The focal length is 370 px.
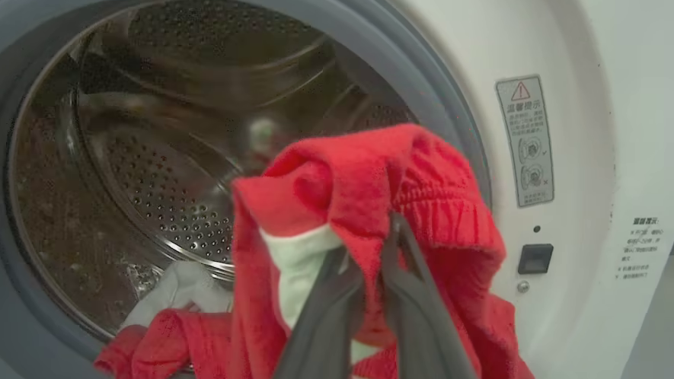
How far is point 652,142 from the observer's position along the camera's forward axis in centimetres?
19.8

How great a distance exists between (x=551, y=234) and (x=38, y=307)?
37.0 centimetres

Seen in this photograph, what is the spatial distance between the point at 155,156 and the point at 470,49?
49.3cm

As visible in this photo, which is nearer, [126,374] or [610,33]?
[610,33]

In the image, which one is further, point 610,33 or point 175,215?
point 175,215

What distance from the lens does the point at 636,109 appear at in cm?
19.0

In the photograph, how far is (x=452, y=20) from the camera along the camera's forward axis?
18.2 cm

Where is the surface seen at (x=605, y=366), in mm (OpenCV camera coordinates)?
(205, 136, 260)

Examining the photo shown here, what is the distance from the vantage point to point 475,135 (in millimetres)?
200

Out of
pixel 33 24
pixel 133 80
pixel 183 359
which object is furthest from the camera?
pixel 133 80

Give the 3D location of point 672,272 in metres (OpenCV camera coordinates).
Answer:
(1.117, 0.277, 1.107)

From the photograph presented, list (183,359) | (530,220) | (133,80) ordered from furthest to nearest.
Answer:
(133,80) → (183,359) → (530,220)

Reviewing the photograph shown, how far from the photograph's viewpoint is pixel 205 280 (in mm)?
407

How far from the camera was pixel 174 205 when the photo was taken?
0.575 m

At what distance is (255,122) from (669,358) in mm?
1040

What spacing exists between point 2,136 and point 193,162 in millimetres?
317

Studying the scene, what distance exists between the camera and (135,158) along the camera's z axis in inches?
21.82

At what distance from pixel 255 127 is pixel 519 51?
1.337 feet

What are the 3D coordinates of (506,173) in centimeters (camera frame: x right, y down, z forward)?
(10.2, -0.9, 21.6)

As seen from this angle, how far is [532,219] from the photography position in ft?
0.751

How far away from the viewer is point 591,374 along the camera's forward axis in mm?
261

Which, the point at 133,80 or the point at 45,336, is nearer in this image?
the point at 45,336

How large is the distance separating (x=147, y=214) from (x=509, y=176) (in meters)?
0.532
